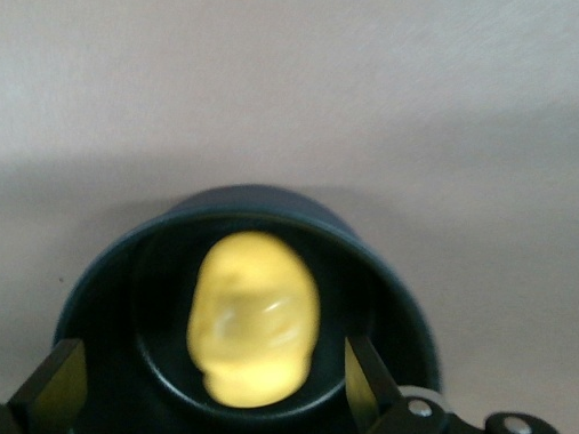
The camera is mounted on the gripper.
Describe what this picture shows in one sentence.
A lumpy, shiny yellow object sits inside a dark round container on a pale surface, with the dark jaws of a gripper at the bottom edge.

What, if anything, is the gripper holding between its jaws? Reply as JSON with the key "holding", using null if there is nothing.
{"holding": null}

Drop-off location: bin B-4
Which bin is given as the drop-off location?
Bin B-4

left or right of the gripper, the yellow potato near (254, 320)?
right

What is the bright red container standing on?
The container is dark, not red; it's on a pale surface.

